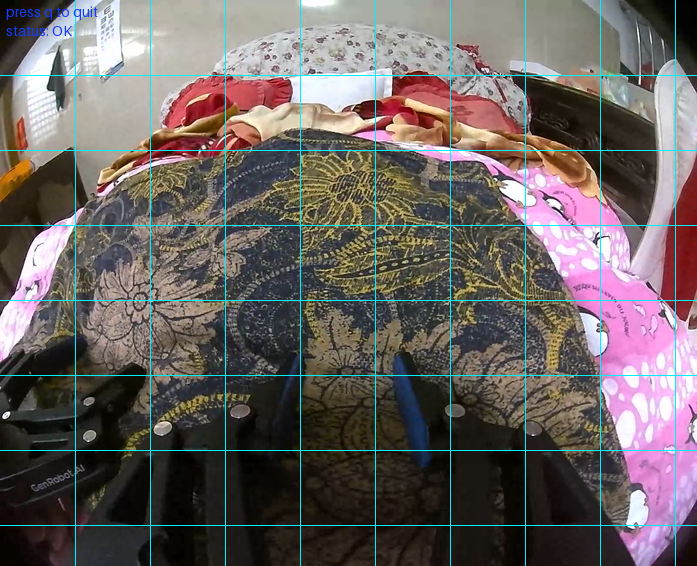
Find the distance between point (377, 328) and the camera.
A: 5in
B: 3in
A
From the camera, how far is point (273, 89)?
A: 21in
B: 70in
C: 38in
A
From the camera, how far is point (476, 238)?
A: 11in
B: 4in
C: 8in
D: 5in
D
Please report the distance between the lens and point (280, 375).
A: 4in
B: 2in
A
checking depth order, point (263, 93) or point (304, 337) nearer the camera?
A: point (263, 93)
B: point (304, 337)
B
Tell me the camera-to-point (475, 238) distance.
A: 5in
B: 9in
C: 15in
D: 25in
A
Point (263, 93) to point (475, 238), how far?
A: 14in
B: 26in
B
